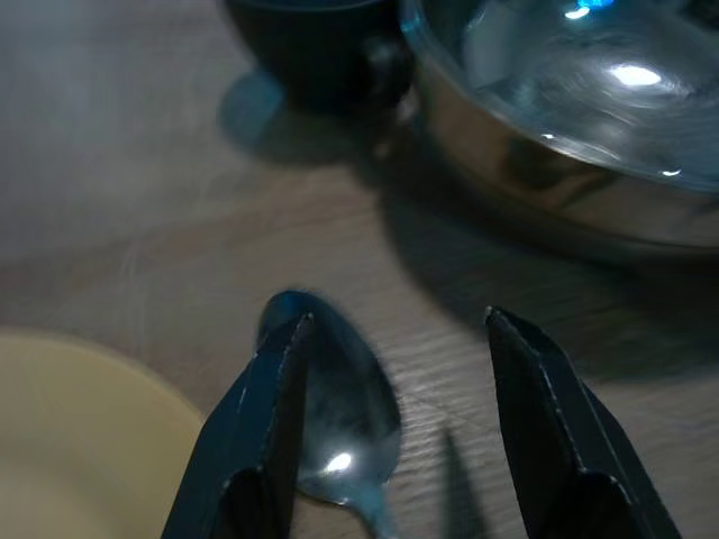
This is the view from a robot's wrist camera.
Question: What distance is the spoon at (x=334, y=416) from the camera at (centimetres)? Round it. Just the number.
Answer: 13

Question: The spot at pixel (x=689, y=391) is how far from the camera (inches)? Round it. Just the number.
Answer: 5

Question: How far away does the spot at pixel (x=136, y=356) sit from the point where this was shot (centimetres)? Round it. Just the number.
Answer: 14

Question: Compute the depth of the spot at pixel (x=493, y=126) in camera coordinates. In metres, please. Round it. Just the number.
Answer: 0.12

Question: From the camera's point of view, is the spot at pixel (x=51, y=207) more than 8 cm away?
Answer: Yes

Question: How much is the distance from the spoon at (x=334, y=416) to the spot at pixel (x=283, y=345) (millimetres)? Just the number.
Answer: 47

